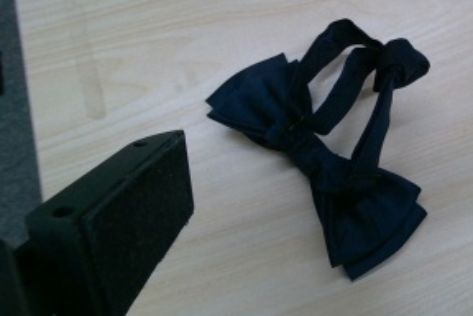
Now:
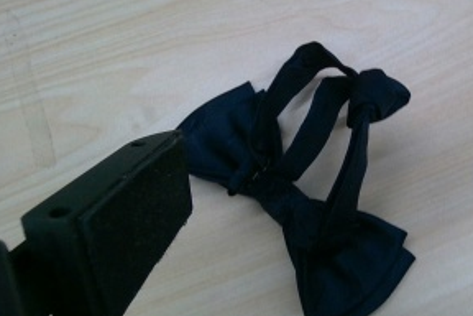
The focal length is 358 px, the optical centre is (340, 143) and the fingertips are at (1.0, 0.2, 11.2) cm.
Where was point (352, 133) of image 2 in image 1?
[378, 96]
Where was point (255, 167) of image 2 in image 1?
[288, 124]
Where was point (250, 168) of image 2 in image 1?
[284, 124]
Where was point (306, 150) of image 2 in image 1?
[335, 110]
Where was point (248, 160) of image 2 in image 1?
[283, 118]
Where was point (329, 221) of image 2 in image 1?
[354, 170]
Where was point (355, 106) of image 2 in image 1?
[384, 68]
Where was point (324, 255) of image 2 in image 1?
[347, 203]
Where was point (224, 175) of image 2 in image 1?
[261, 129]
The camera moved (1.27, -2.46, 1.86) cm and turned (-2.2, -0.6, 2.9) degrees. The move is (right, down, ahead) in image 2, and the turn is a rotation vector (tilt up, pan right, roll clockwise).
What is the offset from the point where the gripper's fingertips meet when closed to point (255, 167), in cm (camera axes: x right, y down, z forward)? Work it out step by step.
Same point in image 1: (288, 124)
Lens distortion: small
Corrected for the turn = (288, 124) rotated by (2.2, 0.6, -2.9) degrees = (290, 113)
Shift in y = 113 − 167 = -54 px
Pixels from centre = 113 − 143 = -30 px
Depth = (focal length × move down − pixels from centre × move ahead) ÷ shift = (358 × (-2.46) − (-30) × 1.86) ÷ (-54) = (-880.68 − (-55.8)) ÷ (-54) = -824.88 ÷ (-54) = 15.3 cm
Right of the camera = (x − centre x) × depth ÷ focal length = (255 − 340) × 15.3 ÷ 358 = -3.6 cm
Down from the camera = (y − centre y) × depth ÷ focal length = (167 − 143) × 15.3 ÷ 358 = 1.0 cm
From the fingertips = (right, down, depth) − fingertips = (-3.6, 1.0, 15.3) − (1.0, 0.2, 11.2) = (-4.6, 0.8, 4.1) cm
Between the fingers? no
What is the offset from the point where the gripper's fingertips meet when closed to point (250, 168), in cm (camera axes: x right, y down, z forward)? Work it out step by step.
Same point in image 1: (284, 124)
Lens distortion: small
Corrected for the turn = (284, 124) rotated by (2.2, 0.6, -2.9) degrees = (286, 113)
Shift in y = 113 − 168 = -55 px
Pixels from centre = 113 − 143 = -30 px
Depth = (focal length × move down − pixels from centre × move ahead) ÷ shift = (358 × (-2.46) − (-30) × 1.86) ÷ (-55) = (-880.68 − (-55.8)) ÷ (-55) = -824.88 ÷ (-55) = 15.0 cm
Right of the camera = (x − centre x) × depth ÷ focal length = (250 − 340) × 15.0 ÷ 358 = -3.8 cm
Down from the camera = (y − centre y) × depth ÷ focal length = (168 − 143) × 15.0 ÷ 358 = 1.0 cm
From the fingertips = (right, down, depth) − fingertips = (-3.8, 1.0, 15.0) − (1.0, 0.2, 11.2) = (-4.8, 0.8, 3.8) cm
Between the fingers? no
